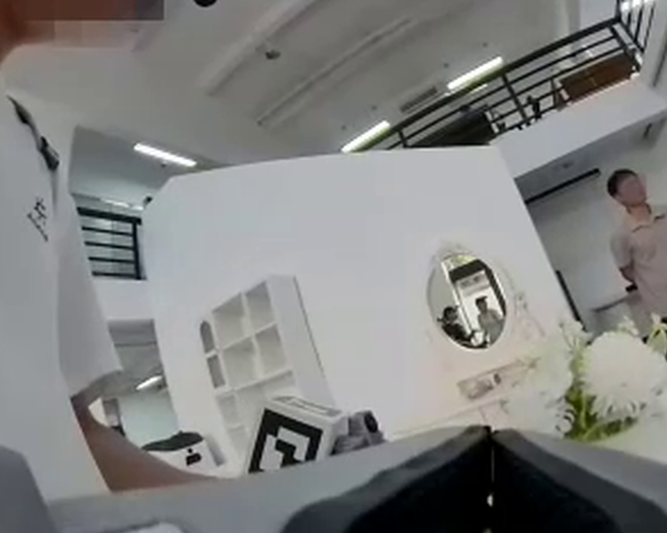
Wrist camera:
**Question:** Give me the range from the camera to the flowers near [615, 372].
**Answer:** 15.9 centimeters

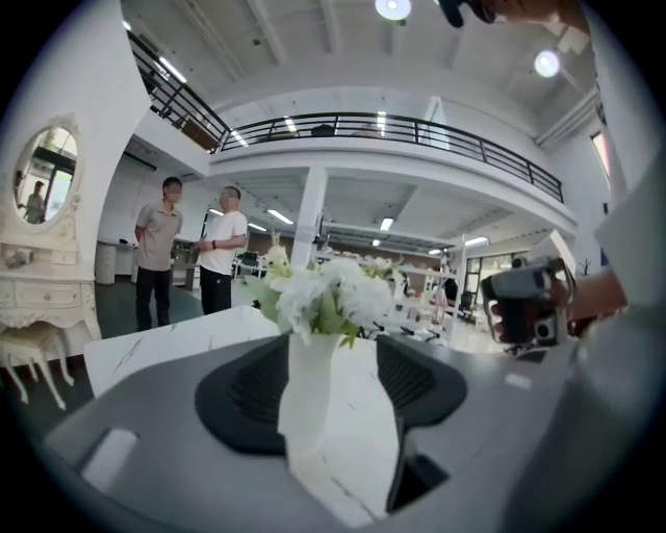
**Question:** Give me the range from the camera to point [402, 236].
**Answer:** 199.3 centimeters

